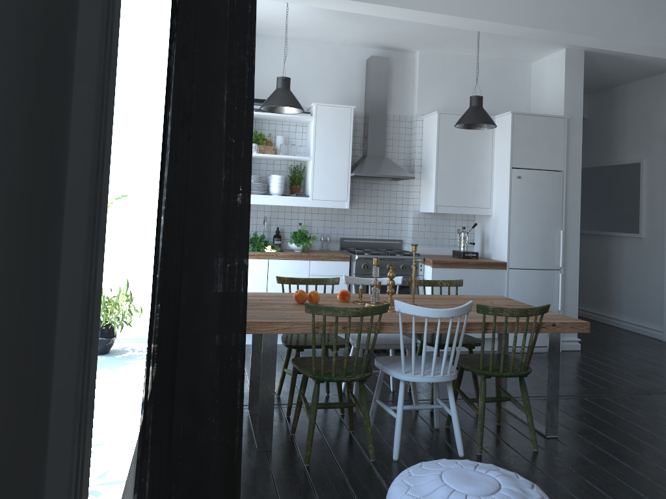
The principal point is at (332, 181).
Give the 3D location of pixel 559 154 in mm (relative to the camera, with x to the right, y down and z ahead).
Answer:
(2292, -267, 5791)

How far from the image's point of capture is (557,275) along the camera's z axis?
573 centimetres

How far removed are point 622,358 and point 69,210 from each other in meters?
6.04

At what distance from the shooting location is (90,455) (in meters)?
0.72

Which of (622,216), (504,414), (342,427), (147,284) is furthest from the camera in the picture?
(622,216)

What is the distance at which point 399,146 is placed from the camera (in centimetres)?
630

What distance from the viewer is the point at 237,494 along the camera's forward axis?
1.27 feet

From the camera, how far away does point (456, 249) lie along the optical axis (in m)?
6.24

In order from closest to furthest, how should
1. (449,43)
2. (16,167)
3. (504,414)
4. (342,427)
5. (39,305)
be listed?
(16,167), (39,305), (342,427), (504,414), (449,43)

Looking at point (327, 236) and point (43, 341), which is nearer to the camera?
point (43, 341)

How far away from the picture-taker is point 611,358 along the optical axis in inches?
217

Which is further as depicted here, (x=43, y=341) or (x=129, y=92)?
(x=129, y=92)

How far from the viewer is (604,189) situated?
758cm

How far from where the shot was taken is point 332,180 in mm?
5727

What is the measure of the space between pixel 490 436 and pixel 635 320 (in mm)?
4458

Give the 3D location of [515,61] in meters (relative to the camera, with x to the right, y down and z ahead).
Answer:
(2.07, -1.36, 6.50)

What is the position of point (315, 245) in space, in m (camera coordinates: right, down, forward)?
(-0.18, 0.68, 6.04)

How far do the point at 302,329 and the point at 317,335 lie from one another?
3.24 feet

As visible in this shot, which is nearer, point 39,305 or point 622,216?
point 39,305

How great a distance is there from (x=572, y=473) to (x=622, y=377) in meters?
2.25

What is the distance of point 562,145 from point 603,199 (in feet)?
7.41

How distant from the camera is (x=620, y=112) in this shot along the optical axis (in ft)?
24.3

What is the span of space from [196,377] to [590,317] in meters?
8.36
